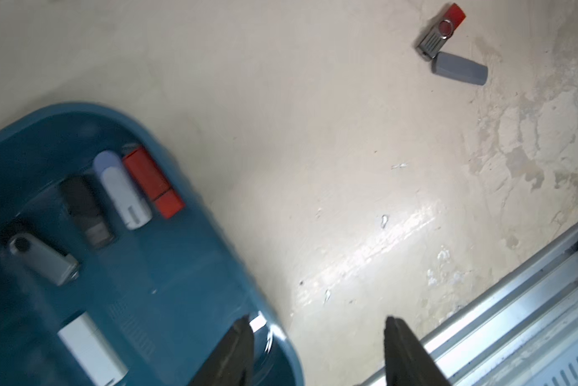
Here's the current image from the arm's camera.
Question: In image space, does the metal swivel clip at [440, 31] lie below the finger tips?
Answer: No

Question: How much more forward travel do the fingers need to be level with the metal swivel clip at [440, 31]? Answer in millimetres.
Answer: 222

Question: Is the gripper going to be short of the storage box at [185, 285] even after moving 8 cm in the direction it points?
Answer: Yes

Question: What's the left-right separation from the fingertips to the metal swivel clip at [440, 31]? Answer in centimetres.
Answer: 10.8 right

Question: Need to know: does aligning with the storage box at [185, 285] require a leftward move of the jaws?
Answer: Yes

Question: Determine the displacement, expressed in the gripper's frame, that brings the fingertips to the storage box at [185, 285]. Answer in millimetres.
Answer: 111 left, 90 down, 102 forward

